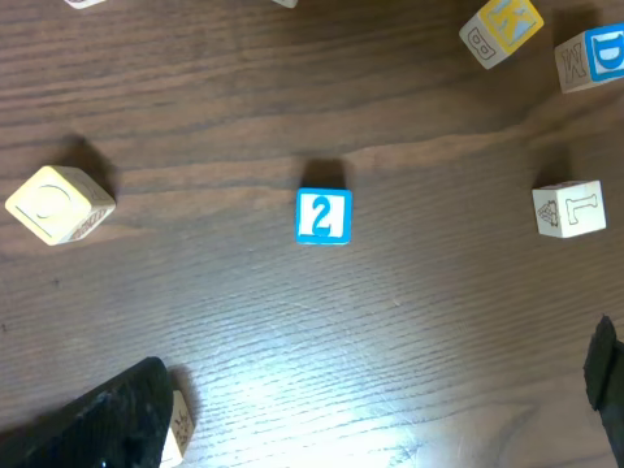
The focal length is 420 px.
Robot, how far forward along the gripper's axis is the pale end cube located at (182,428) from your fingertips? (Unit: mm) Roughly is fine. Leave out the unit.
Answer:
105
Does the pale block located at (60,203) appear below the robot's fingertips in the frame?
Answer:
no
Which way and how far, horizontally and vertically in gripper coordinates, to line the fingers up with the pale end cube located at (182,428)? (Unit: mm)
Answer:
left 112, then down 138
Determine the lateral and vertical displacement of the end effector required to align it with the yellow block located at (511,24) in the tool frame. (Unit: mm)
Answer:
right 78, then up 80
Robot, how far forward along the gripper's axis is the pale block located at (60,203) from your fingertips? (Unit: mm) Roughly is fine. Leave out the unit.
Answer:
123
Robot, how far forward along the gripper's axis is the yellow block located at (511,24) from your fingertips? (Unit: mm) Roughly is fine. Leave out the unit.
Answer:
192
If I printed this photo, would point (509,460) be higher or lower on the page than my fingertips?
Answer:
lower
